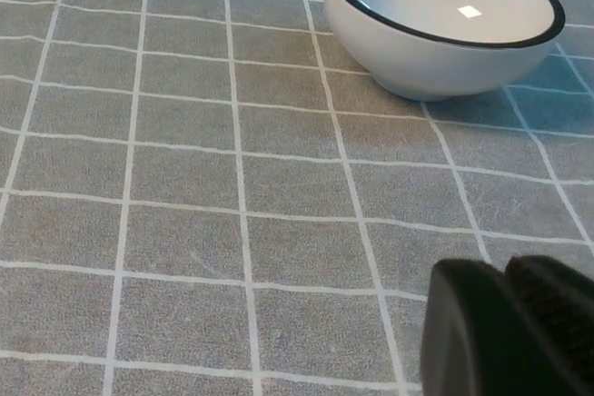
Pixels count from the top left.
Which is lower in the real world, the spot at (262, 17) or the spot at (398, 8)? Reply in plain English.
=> Of the spot at (262, 17) and the spot at (398, 8), the spot at (262, 17) is lower.
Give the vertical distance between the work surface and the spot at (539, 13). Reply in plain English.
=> The spot at (539, 13) is 1.8 in above the work surface.
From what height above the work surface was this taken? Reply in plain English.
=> The camera is 8.8 in above the work surface.
